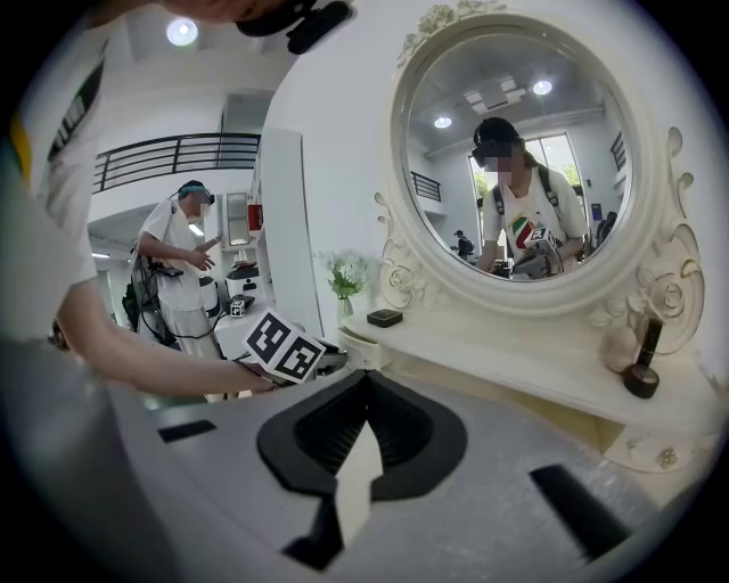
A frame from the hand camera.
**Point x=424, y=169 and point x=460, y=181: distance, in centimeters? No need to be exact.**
10cm.

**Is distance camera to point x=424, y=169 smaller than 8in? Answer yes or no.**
No.

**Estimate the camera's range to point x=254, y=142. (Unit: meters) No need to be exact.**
2.41m.

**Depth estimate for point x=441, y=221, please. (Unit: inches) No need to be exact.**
13in.

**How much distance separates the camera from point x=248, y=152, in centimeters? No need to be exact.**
240cm.

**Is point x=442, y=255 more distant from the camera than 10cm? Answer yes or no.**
Yes.

